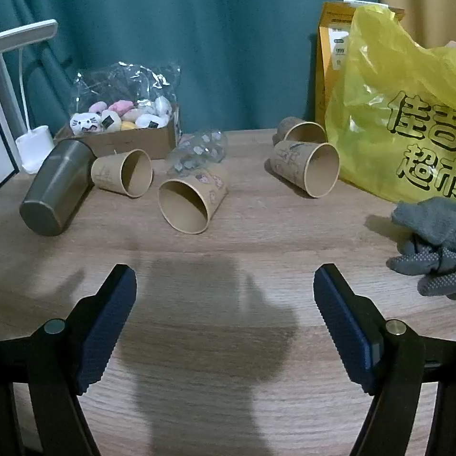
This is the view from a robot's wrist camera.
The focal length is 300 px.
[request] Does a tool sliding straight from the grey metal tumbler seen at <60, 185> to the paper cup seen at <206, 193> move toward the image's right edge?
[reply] yes
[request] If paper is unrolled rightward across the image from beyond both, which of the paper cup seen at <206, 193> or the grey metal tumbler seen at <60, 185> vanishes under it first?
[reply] the grey metal tumbler
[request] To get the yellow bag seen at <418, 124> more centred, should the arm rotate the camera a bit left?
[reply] no
